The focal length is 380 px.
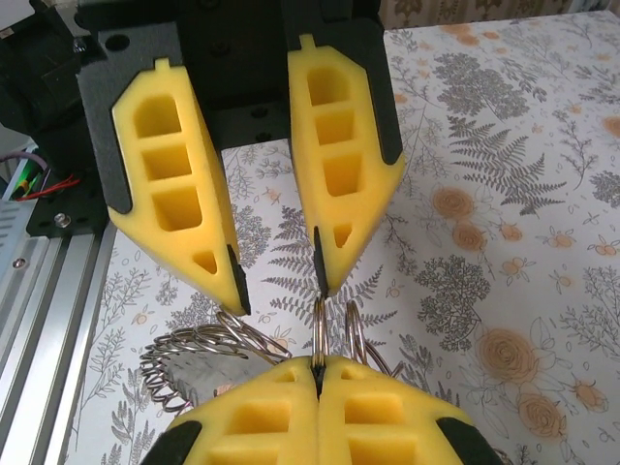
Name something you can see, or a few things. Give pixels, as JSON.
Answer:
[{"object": "keyring", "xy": [320, 328]}]

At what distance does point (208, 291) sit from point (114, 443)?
225mm

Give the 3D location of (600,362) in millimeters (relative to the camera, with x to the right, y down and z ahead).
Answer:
(205, 93, 267)

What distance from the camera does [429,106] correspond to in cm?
45.7

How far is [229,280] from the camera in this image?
0.093 metres

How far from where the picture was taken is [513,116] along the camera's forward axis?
0.439m

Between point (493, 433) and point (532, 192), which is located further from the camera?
point (532, 192)

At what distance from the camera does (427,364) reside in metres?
0.271

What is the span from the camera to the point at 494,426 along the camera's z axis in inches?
9.64

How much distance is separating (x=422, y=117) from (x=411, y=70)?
0.105 m

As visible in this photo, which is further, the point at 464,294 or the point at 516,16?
the point at 516,16

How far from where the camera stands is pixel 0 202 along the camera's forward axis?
1.257 ft

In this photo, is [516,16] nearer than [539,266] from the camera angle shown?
No

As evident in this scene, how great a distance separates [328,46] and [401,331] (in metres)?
0.233

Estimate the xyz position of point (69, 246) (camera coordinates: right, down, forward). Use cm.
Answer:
(-22.7, 1.3, 34.9)

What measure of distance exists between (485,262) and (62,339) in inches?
13.76

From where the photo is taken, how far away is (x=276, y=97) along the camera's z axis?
0.140m

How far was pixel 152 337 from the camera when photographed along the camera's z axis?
0.952ft
